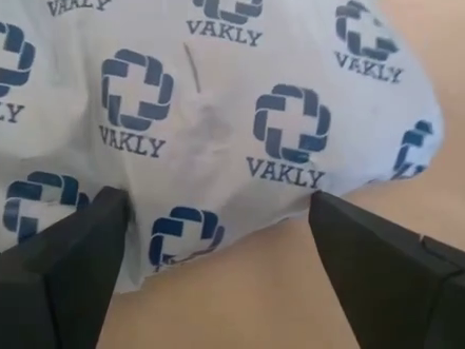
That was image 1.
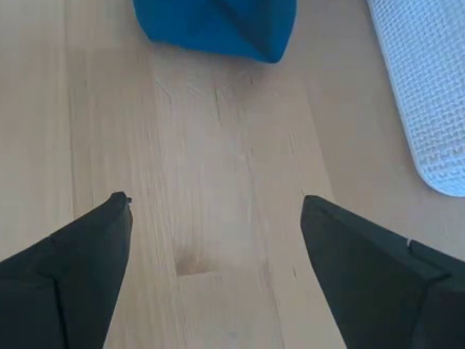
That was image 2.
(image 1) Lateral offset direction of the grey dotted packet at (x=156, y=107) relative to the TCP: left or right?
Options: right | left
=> left
